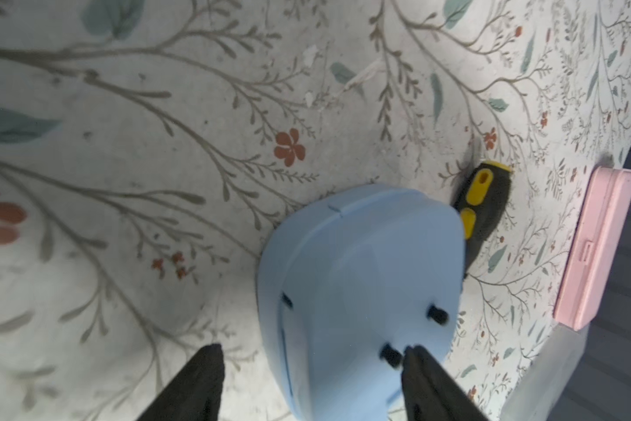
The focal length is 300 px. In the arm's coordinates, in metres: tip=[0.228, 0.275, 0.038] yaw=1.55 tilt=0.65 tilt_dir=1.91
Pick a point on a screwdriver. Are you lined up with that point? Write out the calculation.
Screwdriver: pixel (480, 199)
Where the gripper would land, going straight down: (312, 354)
Error right in the picture ≈ 0.141 m
Error up in the picture ≈ 0.024 m
Picture right, in the arm's axes = (cos(yaw), sin(yaw)) = (cos(1.55), sin(1.55)) = (0.021, 1.000)
Picture up, in the arm's axes = (-sin(yaw), cos(yaw)) = (-1.000, 0.021)
Move = error right × picture right + error up × picture up = 0.141 × (0.021, 1.000) + 0.024 × (-1.000, 0.021) = (-0.021, 0.142) m
Target = tip + move = (0.228, 0.275) + (-0.021, 0.142) = (0.207, 0.417) m
Length of the move = √((-0.021)² + 0.142²) = 0.144 m
Lined up (within 0.02 m)? 0.144 ≥ 0.02, so no
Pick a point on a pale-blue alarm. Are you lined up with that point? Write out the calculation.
Pale-blue alarm: pixel (358, 281)
Where the gripper would land, going straight down: (312, 354)
Error right in the picture ≈ 0.018 m
Error up in the picture ≈ 0.020 m
Picture right, in the arm's axes = (cos(yaw), sin(yaw)) = (cos(1.55), sin(1.55)) = (0.021, 1.000)
Picture up, in the arm's axes = (-sin(yaw), cos(yaw)) = (-1.000, 0.021)
Move = error right × picture right + error up × picture up = 0.018 × (0.021, 1.000) + 0.020 × (-1.000, 0.021) = (-0.020, 0.018) m
Target = tip + move = (0.228, 0.275) + (-0.020, 0.018) = (0.208, 0.293) m
Length of the move = √((-0.020)² + 0.018²) = 0.027 m
Lined up (within 0.02 m)? 0.027 ≥ 0.02, so no
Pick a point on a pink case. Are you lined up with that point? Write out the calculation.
Pink case: pixel (596, 250)
Where the gripper would land, going straight down: (312, 354)
Error right in the picture ≈ 0.431 m
Error up in the picture ≈ -0.079 m (measured in the arm's xy plane; from this camera angle, the point appears above the landing spot)
Picture right, in the arm's axes = (cos(yaw), sin(yaw)) = (cos(1.55), sin(1.55)) = (0.021, 1.000)
Picture up, in the arm's axes = (-sin(yaw), cos(yaw)) = (-1.000, 0.021)
Move = error right × picture right + error up × picture up = 0.431 × (0.021, 1.000) + (-0.079) × (-1.000, 0.021) = (0.088, 0.429) m
Target = tip + move = (0.228, 0.275) + (0.088, 0.429) = (0.316, 0.704) m
Length of the move = √(0.088² + 0.429²) = 0.438 m
Lined up (within 0.02 m)? 0.438 ≥ 0.02, so no
